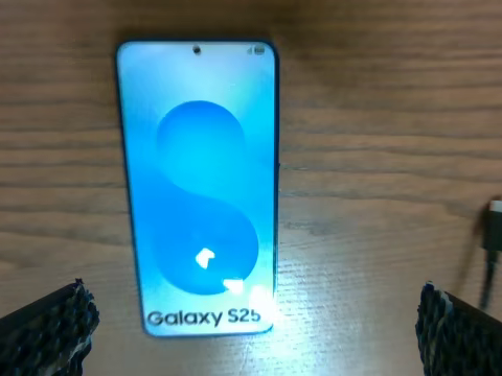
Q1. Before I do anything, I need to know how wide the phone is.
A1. Close to 0.072 m.

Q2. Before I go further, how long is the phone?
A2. Approximately 0.153 m.

